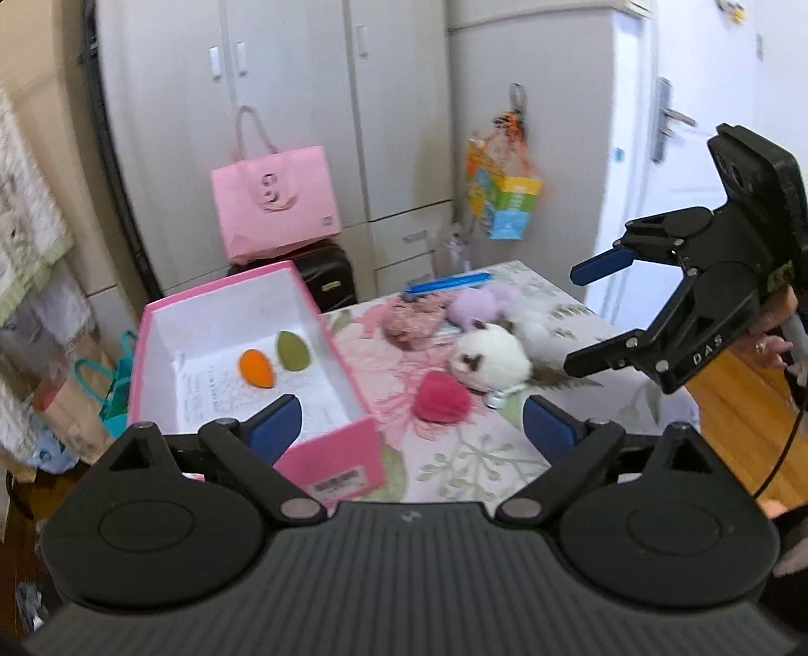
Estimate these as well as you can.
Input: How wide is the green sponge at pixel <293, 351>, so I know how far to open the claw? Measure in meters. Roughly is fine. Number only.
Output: 0.04
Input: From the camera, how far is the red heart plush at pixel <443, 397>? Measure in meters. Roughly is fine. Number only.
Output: 0.37
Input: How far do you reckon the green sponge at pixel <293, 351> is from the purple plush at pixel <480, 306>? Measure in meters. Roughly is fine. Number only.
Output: 0.24
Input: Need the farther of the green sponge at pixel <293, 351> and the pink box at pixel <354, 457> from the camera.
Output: green sponge
